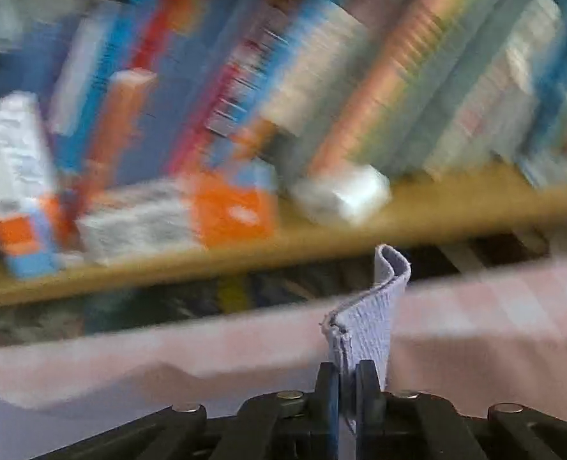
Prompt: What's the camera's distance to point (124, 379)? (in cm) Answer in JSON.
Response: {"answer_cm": 27.1}

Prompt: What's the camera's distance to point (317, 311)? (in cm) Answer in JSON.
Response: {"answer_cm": 31.1}

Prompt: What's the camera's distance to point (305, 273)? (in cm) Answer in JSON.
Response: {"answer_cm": 47.4}

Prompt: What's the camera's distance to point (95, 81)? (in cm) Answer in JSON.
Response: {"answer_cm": 34.7}

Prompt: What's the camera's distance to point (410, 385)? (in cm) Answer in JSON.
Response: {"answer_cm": 22.4}

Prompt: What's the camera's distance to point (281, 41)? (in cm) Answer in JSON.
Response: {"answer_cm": 33.0}

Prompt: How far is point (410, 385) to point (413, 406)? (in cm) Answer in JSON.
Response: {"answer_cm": 14.5}

